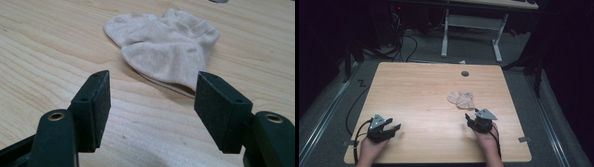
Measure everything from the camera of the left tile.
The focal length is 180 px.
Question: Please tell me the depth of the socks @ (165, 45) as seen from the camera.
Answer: 17.7 cm.

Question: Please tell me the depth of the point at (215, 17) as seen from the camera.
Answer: 28.3 cm.

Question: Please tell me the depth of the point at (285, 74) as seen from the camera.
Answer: 21.6 cm.

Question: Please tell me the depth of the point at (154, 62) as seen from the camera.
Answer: 17.4 cm.

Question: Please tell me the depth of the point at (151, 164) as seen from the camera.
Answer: 13.0 cm.

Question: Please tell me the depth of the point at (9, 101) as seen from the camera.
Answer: 14.6 cm.

